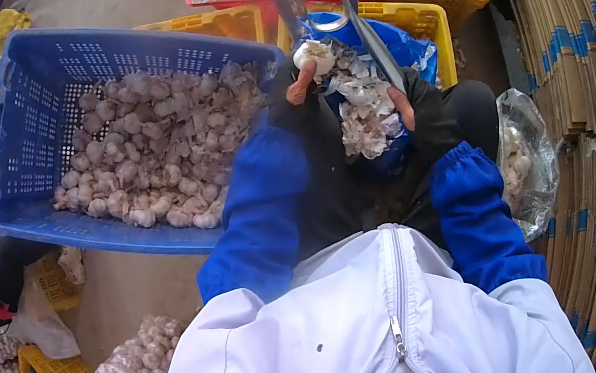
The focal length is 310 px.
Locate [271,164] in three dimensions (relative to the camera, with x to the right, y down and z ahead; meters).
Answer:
(-0.033, -0.028, 0.391)

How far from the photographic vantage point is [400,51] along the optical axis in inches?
20.13

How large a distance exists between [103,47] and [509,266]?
77.7cm

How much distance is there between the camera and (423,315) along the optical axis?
23.5 centimetres

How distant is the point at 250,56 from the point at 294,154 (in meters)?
0.273

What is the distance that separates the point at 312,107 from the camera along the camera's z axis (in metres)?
0.430

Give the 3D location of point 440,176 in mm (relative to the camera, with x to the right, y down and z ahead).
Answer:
(189, -8, 384)

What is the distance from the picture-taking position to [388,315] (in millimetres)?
244

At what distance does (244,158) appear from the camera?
1.348ft

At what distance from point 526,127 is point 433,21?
12.62 inches

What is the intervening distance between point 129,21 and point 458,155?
50.42 inches

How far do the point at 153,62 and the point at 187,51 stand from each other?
4.48 inches

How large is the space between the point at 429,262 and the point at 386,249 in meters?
0.076

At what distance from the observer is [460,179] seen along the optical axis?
1.178ft

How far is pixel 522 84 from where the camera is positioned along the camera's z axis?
67.6 cm

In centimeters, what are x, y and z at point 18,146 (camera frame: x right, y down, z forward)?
(-55.2, -5.3, 42.8)

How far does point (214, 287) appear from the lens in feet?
1.151

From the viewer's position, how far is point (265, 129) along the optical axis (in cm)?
41.3
